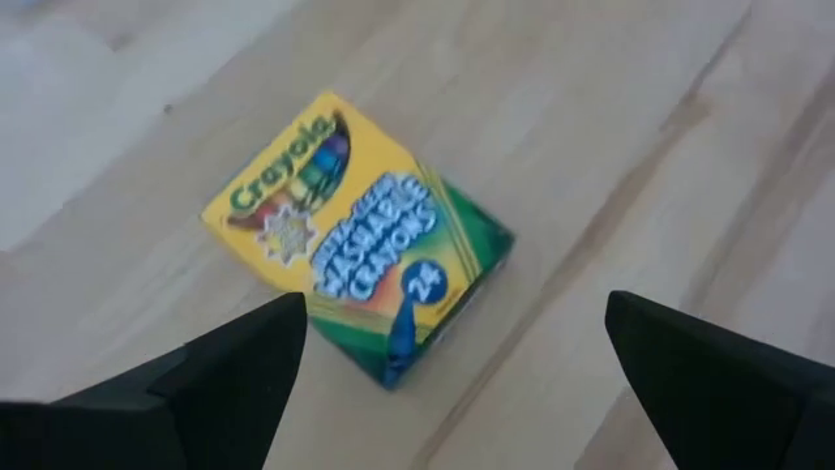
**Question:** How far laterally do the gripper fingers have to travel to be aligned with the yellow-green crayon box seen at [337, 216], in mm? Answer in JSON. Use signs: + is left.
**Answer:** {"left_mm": 41}

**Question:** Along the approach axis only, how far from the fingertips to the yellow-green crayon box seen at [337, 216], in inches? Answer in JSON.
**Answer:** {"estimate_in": 2.1}

